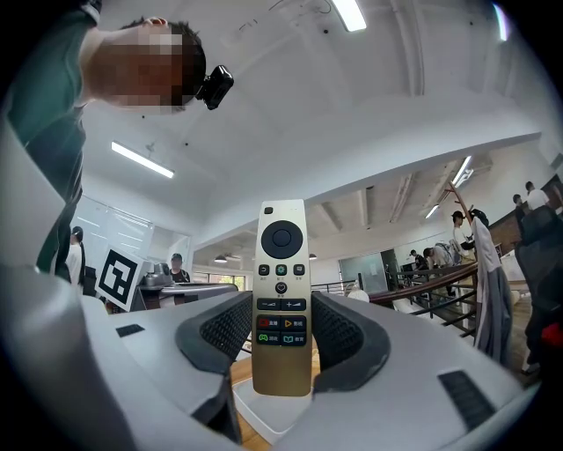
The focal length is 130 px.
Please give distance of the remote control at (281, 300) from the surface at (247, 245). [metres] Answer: 6.23 m
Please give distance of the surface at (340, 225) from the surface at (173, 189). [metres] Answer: 6.39 m
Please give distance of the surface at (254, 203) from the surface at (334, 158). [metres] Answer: 1.37 m
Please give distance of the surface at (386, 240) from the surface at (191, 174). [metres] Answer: 7.62 m
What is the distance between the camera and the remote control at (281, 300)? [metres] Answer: Looks like 0.10 m.
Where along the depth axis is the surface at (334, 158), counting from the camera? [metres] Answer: About 1.56 m from the camera.
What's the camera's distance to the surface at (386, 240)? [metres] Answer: 5.18 m from the camera.
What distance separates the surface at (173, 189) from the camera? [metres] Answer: About 2.81 m from the camera.
